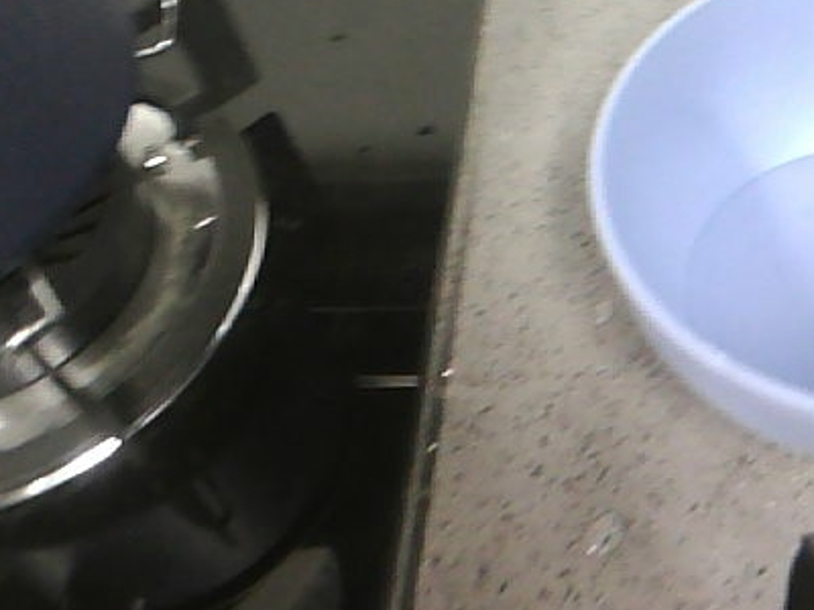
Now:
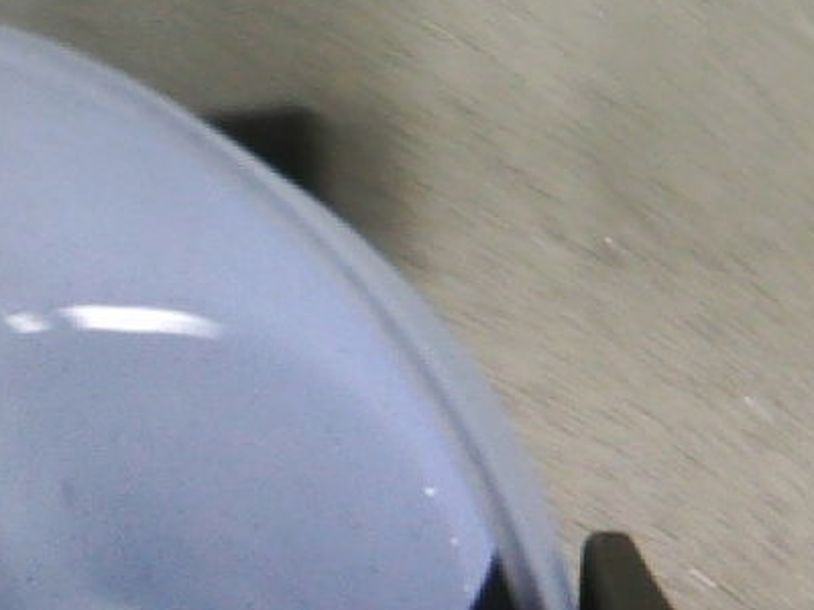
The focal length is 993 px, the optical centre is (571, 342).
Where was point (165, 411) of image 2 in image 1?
out of view
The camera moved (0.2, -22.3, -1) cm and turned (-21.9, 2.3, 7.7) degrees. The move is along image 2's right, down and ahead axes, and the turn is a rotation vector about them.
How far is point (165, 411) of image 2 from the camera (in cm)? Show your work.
Same point in image 1: out of view, so can't triangulate
Estimated depth ≈ 16.1 cm
